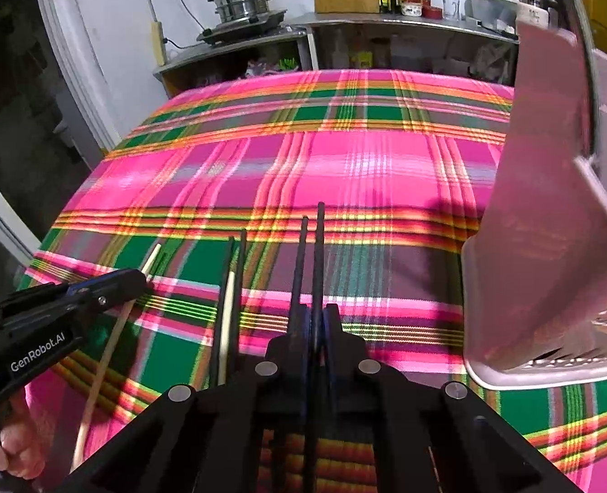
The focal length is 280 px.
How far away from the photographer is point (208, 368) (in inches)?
5.46

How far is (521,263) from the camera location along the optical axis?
0.081 metres

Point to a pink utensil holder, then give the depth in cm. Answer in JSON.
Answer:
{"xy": [550, 221], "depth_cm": 5.9}

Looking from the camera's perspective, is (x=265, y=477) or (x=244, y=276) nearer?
(x=265, y=477)

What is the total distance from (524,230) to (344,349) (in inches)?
3.15

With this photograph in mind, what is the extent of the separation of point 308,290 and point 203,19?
67.99 inches

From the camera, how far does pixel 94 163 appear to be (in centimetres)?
153.8

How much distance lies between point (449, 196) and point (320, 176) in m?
0.102

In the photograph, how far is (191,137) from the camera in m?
0.316

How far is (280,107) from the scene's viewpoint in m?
0.318

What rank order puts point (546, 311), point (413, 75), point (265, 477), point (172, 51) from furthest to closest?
point (172, 51), point (413, 75), point (265, 477), point (546, 311)

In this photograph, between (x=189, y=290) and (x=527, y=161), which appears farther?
(x=189, y=290)

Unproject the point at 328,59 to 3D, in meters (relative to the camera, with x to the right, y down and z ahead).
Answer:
(0.115, -0.913, 1.137)

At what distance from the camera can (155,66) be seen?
0.984 m

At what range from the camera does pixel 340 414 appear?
0.066m

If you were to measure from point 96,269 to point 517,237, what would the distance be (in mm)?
296

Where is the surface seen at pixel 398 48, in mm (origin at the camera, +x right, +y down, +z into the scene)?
(454, -961, 1043)

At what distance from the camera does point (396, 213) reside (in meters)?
0.179
